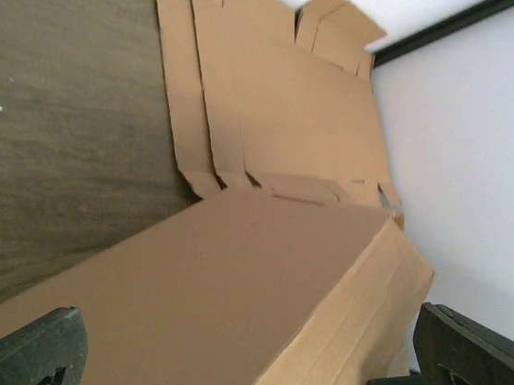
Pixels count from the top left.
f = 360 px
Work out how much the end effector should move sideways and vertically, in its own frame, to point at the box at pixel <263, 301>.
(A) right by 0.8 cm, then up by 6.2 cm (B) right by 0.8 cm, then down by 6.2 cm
B

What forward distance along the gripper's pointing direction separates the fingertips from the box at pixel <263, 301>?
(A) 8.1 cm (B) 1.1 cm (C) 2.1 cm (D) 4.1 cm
A

